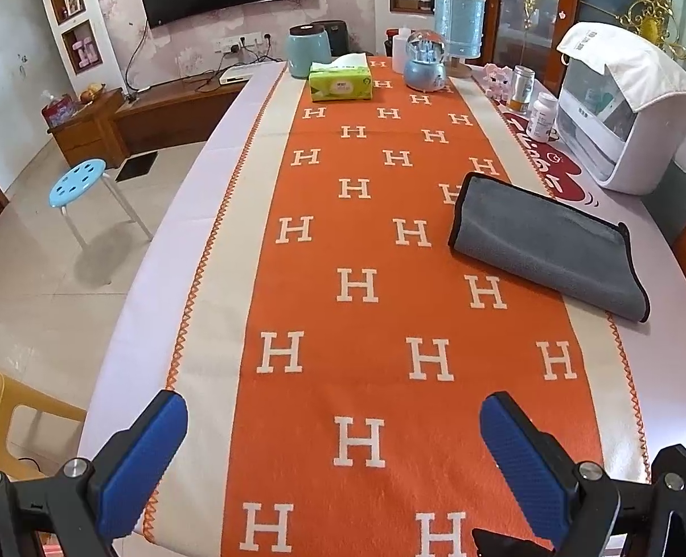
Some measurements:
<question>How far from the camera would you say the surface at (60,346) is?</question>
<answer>48.0 in or so.</answer>
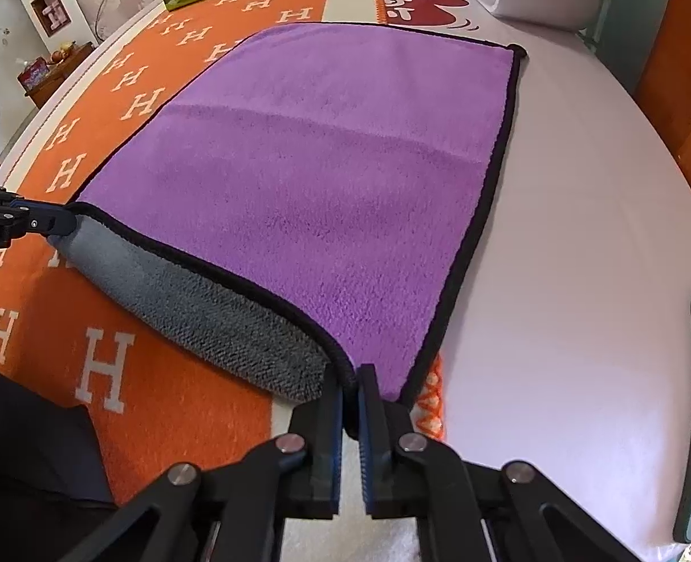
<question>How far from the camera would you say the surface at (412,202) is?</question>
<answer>7.2 in or so.</answer>
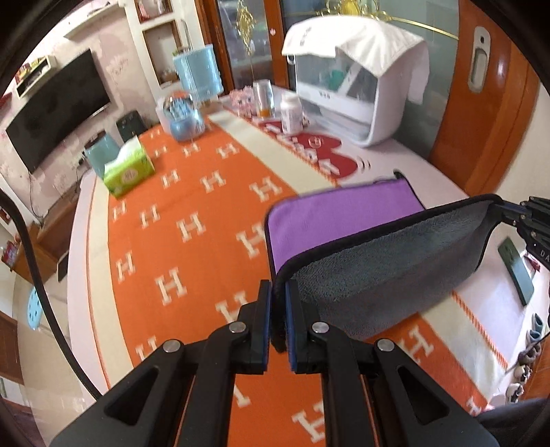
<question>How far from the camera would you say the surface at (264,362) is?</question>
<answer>2.5 in or so.</answer>
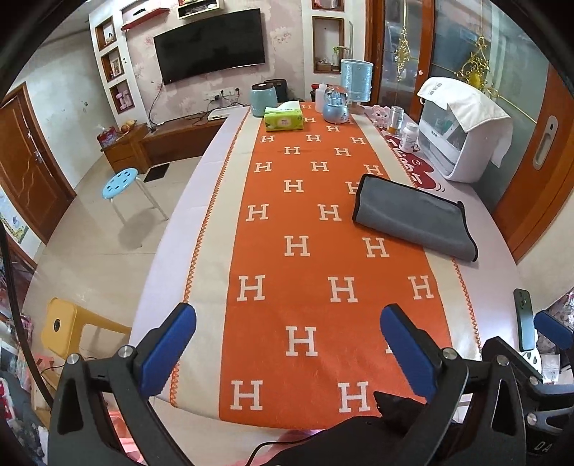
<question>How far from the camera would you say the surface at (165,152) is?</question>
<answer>78.7 in or so.</answer>
